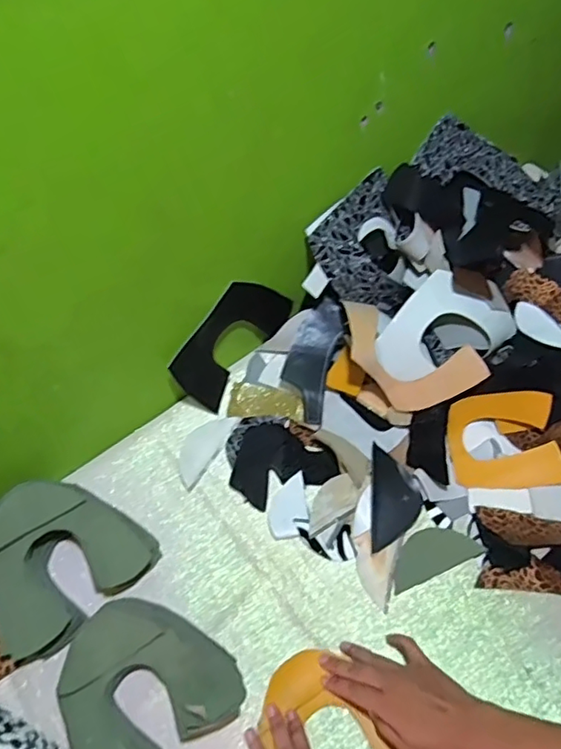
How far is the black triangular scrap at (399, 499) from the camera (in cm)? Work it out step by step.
Edges: (375, 444), (375, 553)
Real span ≈ 13.1 cm
Apparent span = 553 - 444 = 109 px
Focal length ≈ 570 px
Distance = focal length × real span / apparent span = 570 × 13.1 / 109 = 68.5 cm
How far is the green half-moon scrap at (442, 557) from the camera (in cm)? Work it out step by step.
Edges: (394, 592), (482, 550)
Real span ≈ 11.5 cm
Apparent span = √((482 - 394)² + (592 - 550)²) = 98 px
Distance = focal length × real span / apparent span = 570 × 11.5 / 98 = 66.9 cm
